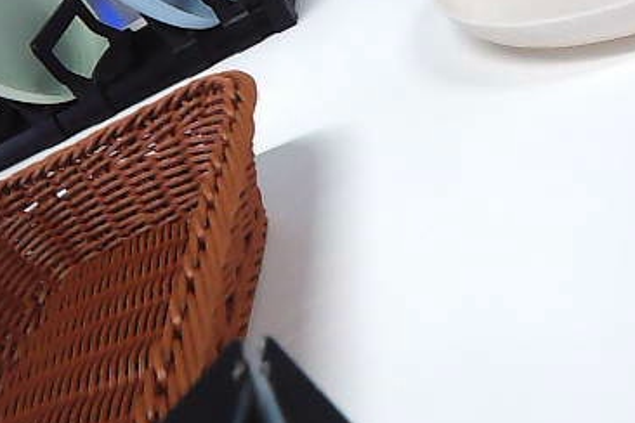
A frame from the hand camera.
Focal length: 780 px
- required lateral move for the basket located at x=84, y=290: left
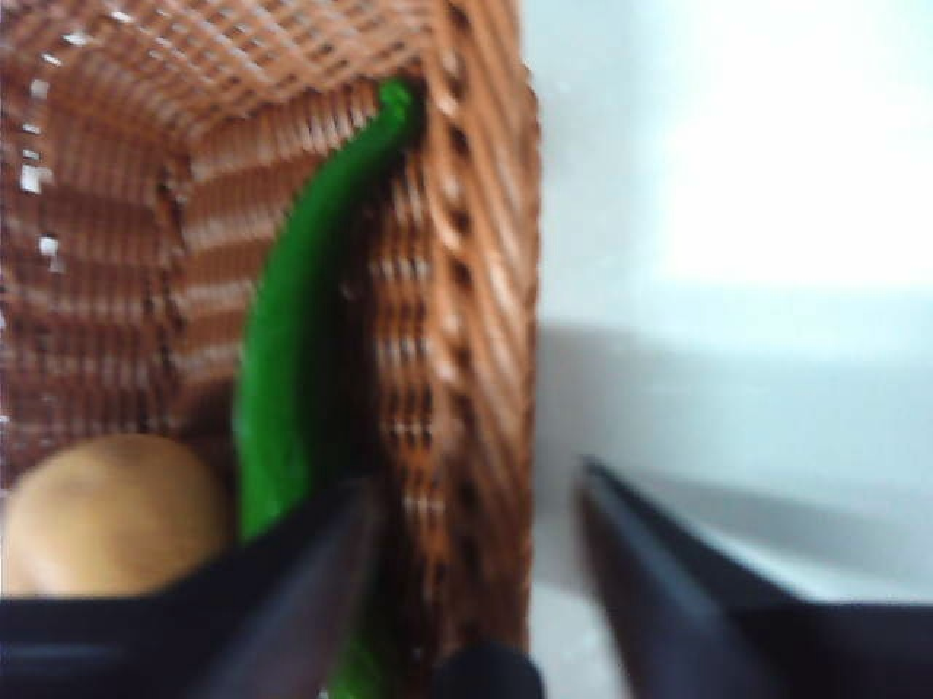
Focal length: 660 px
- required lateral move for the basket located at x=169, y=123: left
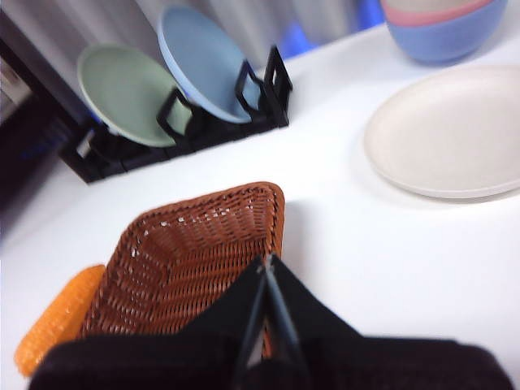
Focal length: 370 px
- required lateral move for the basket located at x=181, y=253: left
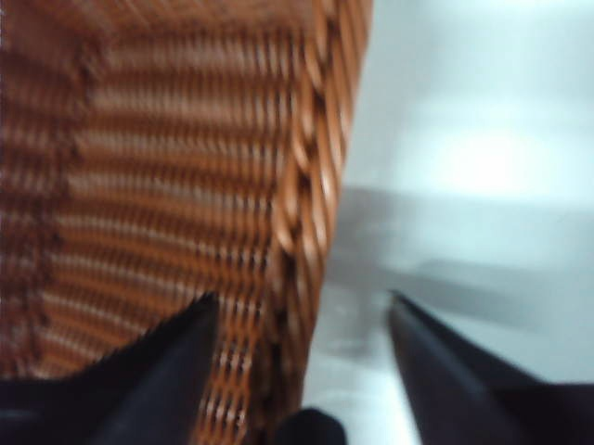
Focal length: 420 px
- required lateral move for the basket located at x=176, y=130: left
